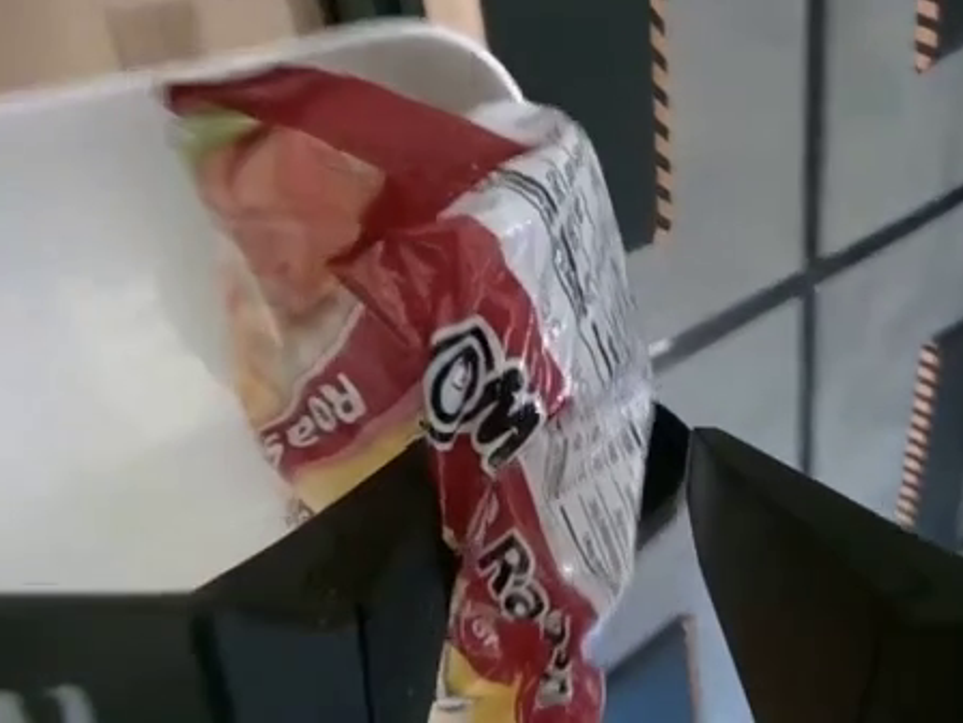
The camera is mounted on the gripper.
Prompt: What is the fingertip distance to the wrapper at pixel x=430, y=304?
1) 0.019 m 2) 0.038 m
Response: 2)

